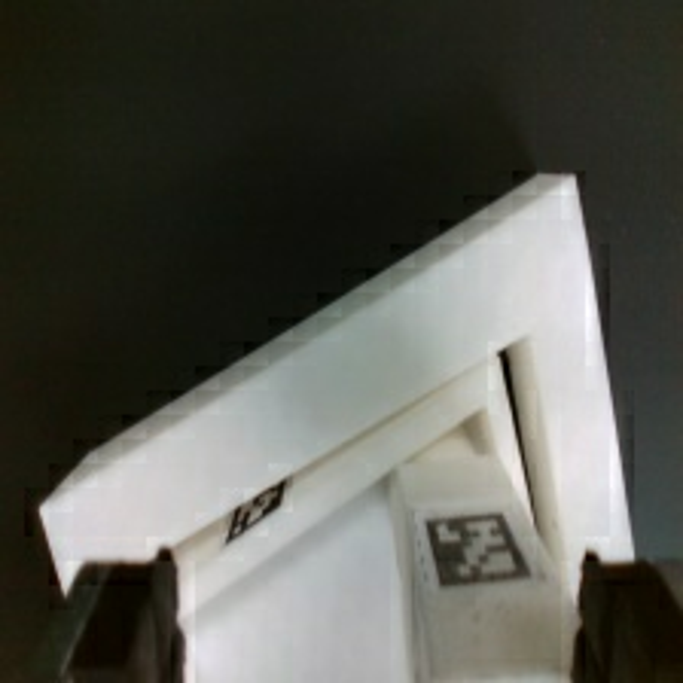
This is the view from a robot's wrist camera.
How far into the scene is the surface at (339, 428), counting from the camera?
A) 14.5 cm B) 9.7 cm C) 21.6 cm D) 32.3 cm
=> A
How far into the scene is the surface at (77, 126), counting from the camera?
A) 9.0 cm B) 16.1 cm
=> B
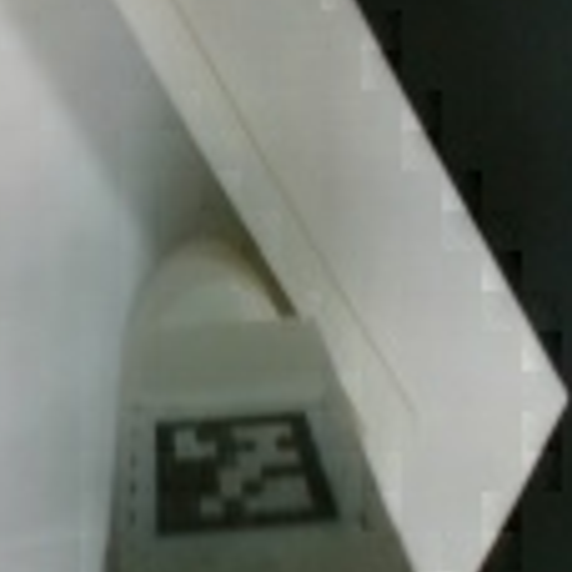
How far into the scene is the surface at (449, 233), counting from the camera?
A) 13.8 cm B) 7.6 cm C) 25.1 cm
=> A
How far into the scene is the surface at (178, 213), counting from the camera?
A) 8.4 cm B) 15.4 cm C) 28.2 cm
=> B
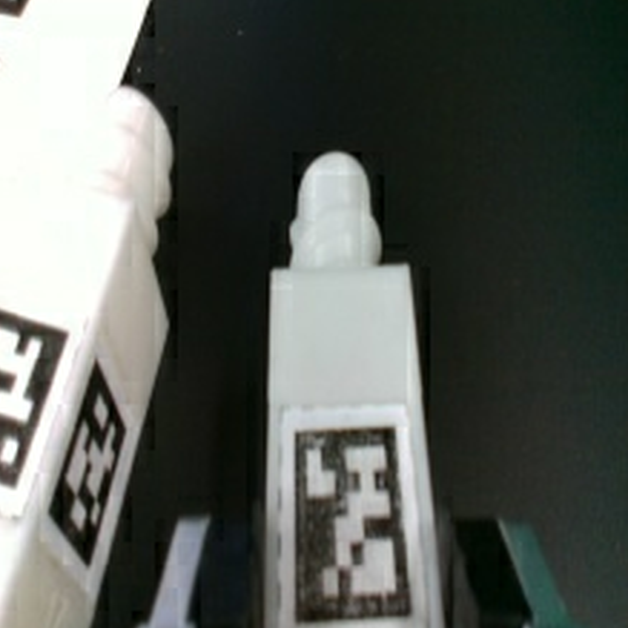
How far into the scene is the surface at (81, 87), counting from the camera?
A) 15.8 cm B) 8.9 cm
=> A
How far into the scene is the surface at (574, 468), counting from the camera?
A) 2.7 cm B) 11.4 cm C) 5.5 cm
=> B
